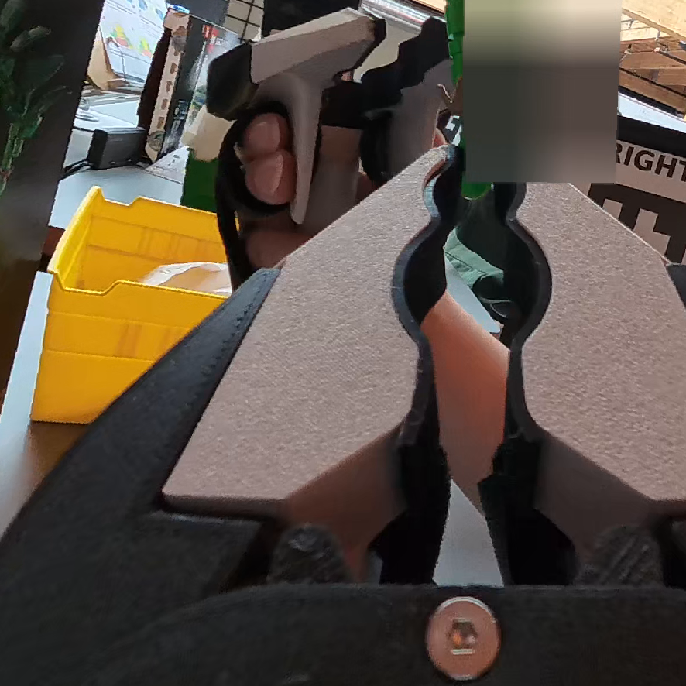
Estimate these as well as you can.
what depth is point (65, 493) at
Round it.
3 inches.

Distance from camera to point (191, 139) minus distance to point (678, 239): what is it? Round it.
8 inches.

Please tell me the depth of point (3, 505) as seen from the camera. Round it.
15 inches.

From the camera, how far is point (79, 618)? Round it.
3 inches.

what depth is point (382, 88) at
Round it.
8 inches.

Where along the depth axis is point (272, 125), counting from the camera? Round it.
8 inches.

